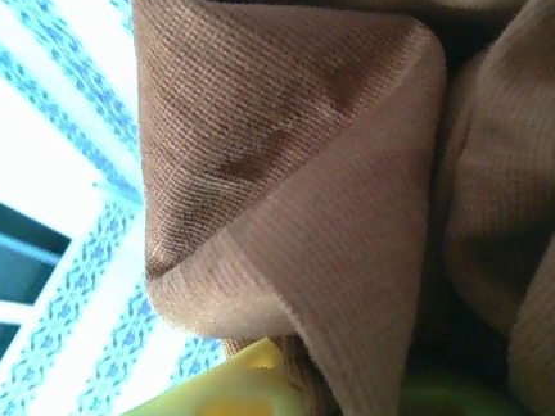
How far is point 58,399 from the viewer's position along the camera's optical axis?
0.92 meters

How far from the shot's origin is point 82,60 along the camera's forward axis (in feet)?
1.73

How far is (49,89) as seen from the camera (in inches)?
25.24

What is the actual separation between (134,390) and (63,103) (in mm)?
515

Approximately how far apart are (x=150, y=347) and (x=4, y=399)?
249 millimetres

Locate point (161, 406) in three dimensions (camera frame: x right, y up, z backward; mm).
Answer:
(-16, -27, -72)

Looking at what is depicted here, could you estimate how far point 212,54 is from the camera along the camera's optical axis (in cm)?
6.8

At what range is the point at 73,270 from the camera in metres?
0.98

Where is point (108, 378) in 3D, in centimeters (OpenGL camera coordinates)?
(-29.1, -29.5, -93.1)

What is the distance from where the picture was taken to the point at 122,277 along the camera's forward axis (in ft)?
3.22

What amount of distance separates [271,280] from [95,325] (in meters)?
0.97

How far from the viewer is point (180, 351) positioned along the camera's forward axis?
93.4cm

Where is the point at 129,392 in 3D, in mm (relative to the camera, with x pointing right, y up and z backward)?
(-253, -317, -923)

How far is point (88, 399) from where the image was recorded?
922 millimetres

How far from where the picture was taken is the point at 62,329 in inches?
37.60
